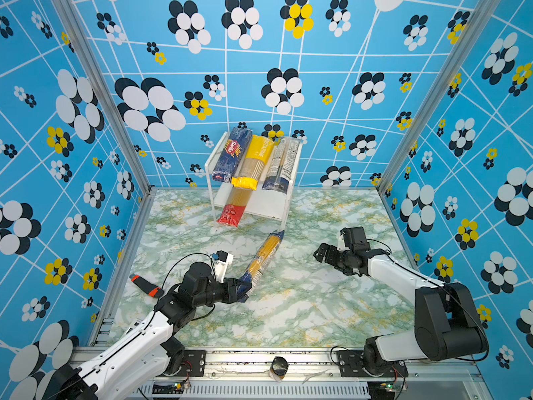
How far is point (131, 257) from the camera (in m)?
1.013
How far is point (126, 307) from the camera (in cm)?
87.2
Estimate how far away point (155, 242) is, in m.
1.031
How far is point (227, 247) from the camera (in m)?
1.023
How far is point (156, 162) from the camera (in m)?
1.152
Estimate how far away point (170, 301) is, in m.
0.604
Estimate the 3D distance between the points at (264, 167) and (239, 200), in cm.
17.7
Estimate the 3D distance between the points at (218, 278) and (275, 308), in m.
0.275
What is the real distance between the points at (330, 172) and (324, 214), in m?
0.224
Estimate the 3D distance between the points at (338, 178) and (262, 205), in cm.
51.2
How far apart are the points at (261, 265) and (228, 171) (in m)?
0.316
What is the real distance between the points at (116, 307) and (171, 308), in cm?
42.0
